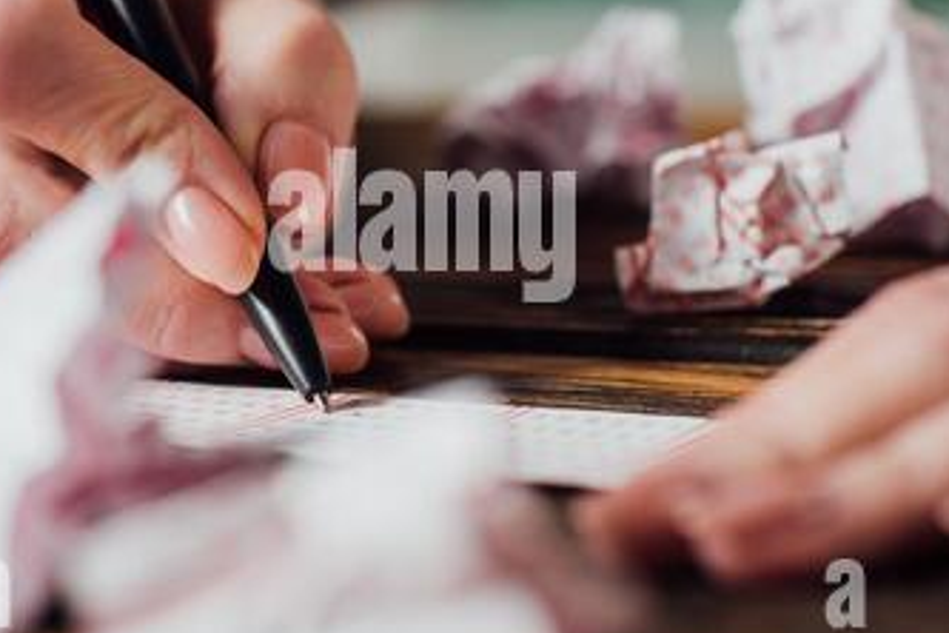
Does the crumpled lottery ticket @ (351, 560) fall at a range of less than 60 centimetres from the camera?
yep
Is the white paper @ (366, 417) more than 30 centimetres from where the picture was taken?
yep
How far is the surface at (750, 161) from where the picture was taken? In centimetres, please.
I'd say 49.4 centimetres.
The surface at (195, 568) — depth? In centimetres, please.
36.4 centimetres from the camera.
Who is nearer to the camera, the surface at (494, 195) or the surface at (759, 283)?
The surface at (759, 283) is closer to the camera.
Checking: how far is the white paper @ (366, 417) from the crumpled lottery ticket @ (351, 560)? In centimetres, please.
I get 7.5 centimetres.
